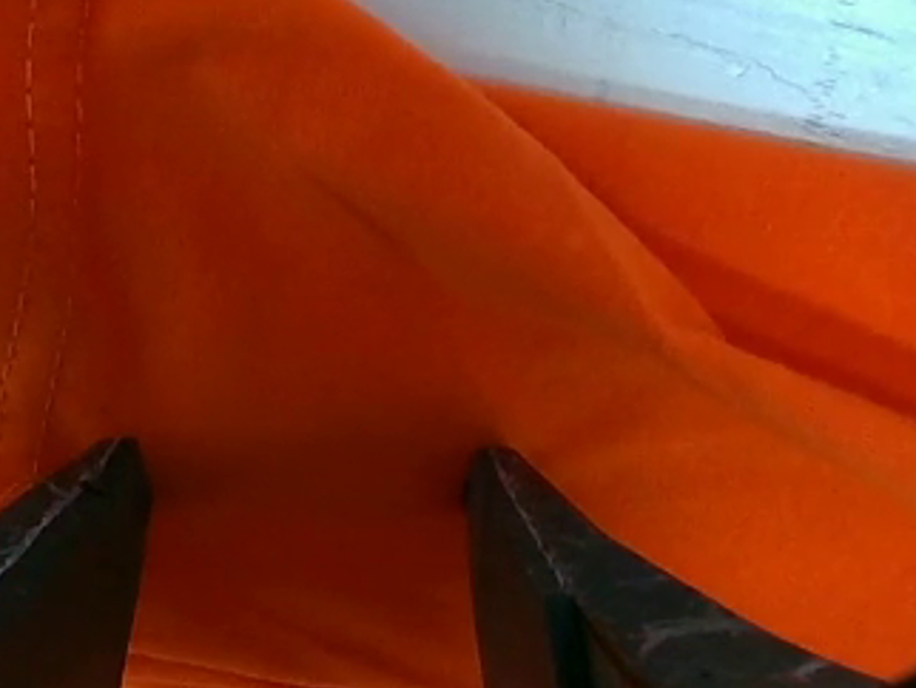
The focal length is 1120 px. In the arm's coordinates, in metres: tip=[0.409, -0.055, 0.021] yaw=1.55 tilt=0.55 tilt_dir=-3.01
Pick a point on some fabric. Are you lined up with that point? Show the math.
Fabric: at (908, 407)
Where the gripper would land: (299, 471)
Gap right in the image ≈ 0.077 m
Gap up in the image ≈ 0.012 m
Image right, in the arm's axes = (cos(yaw), sin(yaw)) = (cos(1.55), sin(1.55)) = (0.021, 1.000)
Image up, in the arm's axes = (-sin(yaw), cos(yaw)) = (-1.000, 0.021)
Move = gap right × image right + gap up × image up = 0.077 × (0.021, 1.000) + 0.012 × (-1.000, 0.021) = (-0.010, 0.077) m
Target = tip + move = (0.409, -0.055) + (-0.010, 0.077) = (0.399, 0.022) m
Distance to move = √((-0.010)² + 0.077²) = 0.078 m
Lined up (within 0.02 m)? 0.078 ≥ 0.02, so no
